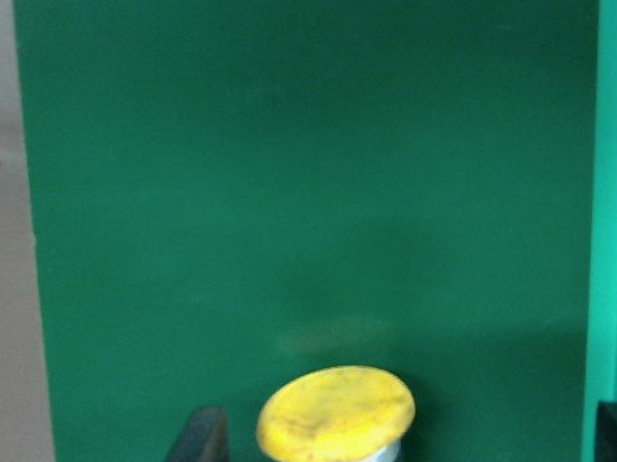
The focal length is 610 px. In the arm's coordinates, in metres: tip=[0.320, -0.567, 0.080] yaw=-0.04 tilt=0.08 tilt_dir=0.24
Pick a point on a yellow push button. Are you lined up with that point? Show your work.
Yellow push button: at (335, 415)
Going straight down, the gripper lands at: (407, 418)
Gap right in the image ≈ -0.019 m
Gap up in the image ≈ 0.005 m
Image right, in the arm's axes = (cos(yaw), sin(yaw)) = (cos(-0.04), sin(-0.04)) = (0.999, -0.040)
Image up, in the arm's axes = (-sin(yaw), cos(yaw)) = (0.040, 0.999)
Move = gap right * image right + gap up * image up = -0.019 * (0.999, -0.040) + 0.005 * (0.040, 0.999) = (-0.019, 0.006) m
Goal = tip + move = (0.320, -0.567) + (-0.019, 0.006) = (0.301, -0.561) m
Length of the move = sqrt((-0.019)^2 + 0.006^2) = 0.01992 m
Lined up (within 0.02 m)? 0.01992 < 0.02, so yes
